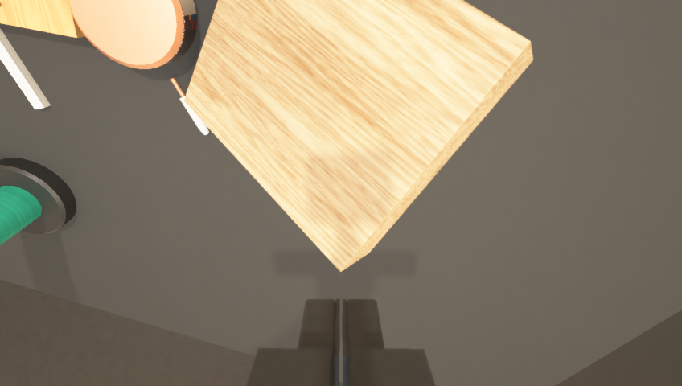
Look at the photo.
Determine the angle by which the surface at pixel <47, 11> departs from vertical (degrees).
90 degrees
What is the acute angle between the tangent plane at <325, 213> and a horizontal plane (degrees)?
38 degrees
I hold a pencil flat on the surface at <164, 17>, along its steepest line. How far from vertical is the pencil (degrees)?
90 degrees
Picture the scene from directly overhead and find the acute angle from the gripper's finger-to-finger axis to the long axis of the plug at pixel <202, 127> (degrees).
69 degrees
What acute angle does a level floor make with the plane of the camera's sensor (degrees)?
32 degrees
